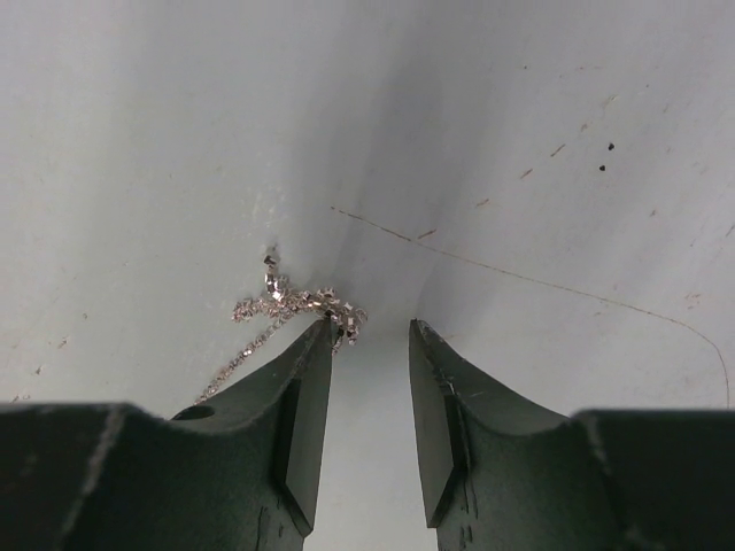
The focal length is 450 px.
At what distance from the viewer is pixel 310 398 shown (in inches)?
3.85

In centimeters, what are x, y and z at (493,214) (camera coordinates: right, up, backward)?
(3.7, 2.0, -13.7)

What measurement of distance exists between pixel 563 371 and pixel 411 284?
0.06m

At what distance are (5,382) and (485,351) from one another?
0.17 metres

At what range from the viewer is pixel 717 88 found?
12.6cm

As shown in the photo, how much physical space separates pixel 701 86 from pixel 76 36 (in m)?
0.17

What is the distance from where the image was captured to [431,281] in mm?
145

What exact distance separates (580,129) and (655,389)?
0.10 m

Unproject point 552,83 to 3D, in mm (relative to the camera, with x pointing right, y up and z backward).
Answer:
(50, 54, -124)

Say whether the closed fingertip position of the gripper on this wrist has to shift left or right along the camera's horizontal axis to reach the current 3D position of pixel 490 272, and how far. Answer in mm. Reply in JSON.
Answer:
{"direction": "right", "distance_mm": 39}

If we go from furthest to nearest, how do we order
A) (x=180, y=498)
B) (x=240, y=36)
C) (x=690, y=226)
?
(x=690, y=226), (x=240, y=36), (x=180, y=498)

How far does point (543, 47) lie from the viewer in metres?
0.12

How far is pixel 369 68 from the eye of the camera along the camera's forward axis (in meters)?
0.12

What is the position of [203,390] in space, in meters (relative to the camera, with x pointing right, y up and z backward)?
(-0.059, -0.039, -0.157)

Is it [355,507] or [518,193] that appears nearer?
[518,193]

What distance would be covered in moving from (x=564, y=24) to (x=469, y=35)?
0.084 ft

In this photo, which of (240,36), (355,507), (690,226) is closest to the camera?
(240,36)

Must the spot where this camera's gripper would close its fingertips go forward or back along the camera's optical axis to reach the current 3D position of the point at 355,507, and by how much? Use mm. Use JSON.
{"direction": "forward", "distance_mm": 29}

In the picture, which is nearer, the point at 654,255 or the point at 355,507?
the point at 654,255

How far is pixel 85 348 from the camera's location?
15.0cm

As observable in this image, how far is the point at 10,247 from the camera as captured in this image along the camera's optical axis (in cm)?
13.7

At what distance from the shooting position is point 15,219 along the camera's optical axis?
0.13m

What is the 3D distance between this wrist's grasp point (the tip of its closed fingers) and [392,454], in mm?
54

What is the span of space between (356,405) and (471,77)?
113 millimetres

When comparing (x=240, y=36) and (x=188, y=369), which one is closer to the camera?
(x=240, y=36)

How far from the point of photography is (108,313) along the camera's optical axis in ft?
0.48

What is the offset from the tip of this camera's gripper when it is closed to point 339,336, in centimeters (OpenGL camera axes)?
(-1.0, -0.3, -0.1)
